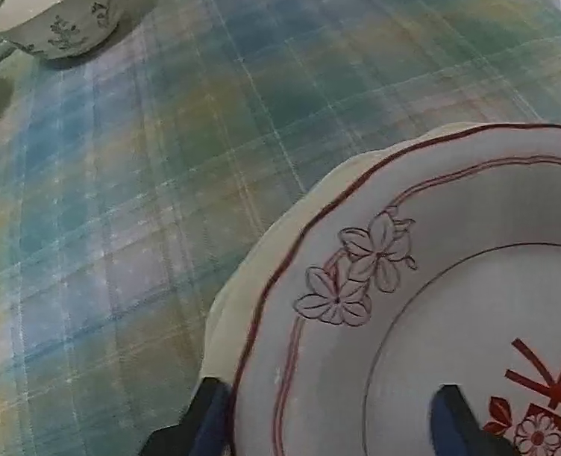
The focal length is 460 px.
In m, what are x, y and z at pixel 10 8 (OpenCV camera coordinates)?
(-0.227, -0.186, 0.302)

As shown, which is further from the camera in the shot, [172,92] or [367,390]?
[172,92]

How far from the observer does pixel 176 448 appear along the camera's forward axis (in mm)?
86

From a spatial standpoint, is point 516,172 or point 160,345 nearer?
point 516,172

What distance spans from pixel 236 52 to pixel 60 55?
0.474ft

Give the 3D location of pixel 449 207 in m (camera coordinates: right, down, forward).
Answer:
(0.051, -0.007, 0.134)

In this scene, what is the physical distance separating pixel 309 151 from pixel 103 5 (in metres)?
0.20

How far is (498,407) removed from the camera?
0.384 ft

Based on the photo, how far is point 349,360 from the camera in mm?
123

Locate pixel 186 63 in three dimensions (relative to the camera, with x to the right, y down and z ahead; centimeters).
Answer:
(-6.2, -10.8, 28.3)

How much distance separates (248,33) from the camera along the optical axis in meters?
0.28

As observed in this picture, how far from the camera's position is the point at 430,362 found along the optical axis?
0.13m

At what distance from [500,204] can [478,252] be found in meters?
0.02

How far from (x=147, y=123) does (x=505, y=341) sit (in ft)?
0.73

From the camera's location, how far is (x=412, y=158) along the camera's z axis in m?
0.14

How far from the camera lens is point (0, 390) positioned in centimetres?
19.7

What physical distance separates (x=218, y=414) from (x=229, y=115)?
17.7cm

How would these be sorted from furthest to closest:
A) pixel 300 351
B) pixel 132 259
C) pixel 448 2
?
pixel 448 2 → pixel 132 259 → pixel 300 351

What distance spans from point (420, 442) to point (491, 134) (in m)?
0.10

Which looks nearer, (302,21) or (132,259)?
(132,259)

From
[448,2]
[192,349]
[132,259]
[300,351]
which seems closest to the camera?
[300,351]

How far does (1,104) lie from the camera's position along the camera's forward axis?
343 millimetres

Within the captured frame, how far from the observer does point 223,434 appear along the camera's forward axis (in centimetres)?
10.5
